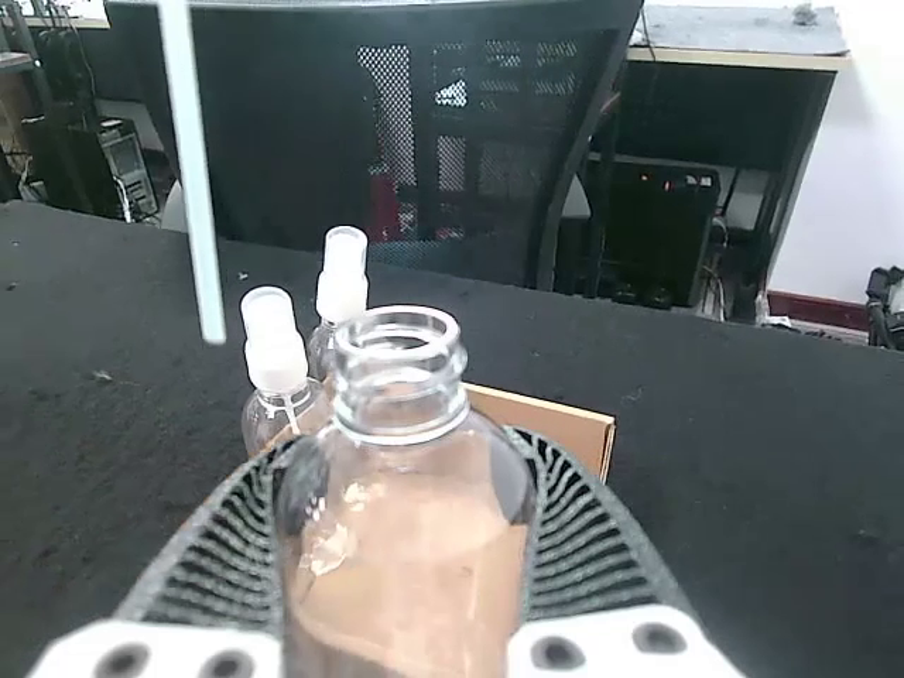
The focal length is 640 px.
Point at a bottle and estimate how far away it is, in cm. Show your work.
Position in the image: (406, 502)
Opposite edges: (280, 492), (533, 492)
Size in pixels = 533 - 280 = 253 px
Real size ≈ 4.2 cm
Depth = focal length * real size / size in pixels = 640 * 4.2 / 253 = 10.6 cm
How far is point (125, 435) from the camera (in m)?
0.36
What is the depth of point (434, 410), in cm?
10.3
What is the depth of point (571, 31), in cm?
52.4
